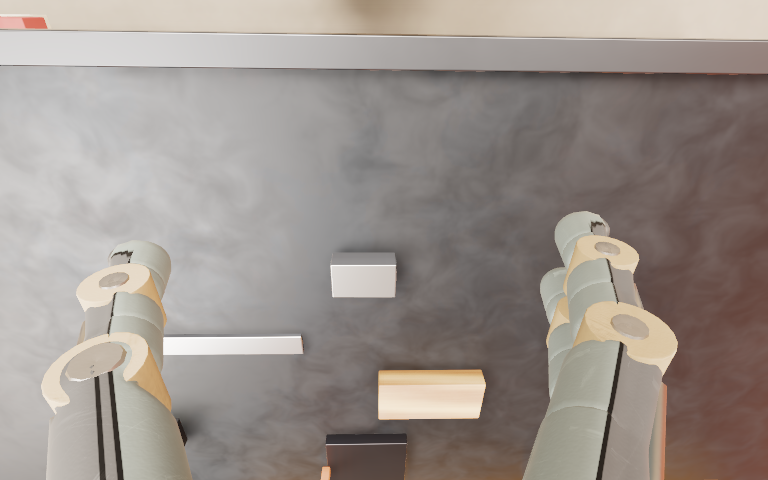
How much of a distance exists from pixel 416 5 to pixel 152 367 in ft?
4.035

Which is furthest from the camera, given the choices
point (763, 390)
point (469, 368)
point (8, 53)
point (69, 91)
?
point (763, 390)

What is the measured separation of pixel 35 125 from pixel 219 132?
188 millimetres

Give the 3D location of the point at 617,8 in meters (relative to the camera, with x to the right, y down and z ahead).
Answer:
(0.658, -0.652, 1.109)

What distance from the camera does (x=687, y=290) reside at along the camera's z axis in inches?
21.30

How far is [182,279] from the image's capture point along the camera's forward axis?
512 mm

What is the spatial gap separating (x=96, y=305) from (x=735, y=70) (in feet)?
1.730

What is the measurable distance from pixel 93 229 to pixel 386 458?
0.575 metres

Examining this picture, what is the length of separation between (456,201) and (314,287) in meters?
0.217

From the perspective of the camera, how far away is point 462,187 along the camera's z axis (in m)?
0.456

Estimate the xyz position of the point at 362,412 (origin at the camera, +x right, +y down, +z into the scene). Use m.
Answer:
(-0.036, 0.289, 0.658)

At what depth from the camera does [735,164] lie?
1.473 feet

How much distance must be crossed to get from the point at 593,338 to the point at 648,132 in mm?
458

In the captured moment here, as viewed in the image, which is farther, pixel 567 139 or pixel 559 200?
pixel 559 200

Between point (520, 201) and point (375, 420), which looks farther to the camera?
point (375, 420)

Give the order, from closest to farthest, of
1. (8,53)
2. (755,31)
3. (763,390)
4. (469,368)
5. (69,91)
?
(8,53) < (69,91) < (469,368) < (763,390) < (755,31)

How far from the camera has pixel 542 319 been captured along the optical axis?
0.562 meters

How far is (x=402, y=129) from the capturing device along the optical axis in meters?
0.420

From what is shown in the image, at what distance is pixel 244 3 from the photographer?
108.2 cm

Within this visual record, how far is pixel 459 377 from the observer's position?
596 mm

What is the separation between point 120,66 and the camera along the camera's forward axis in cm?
36.5

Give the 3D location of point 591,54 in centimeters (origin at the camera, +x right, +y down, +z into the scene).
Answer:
(19.4, -17.4, 36.9)
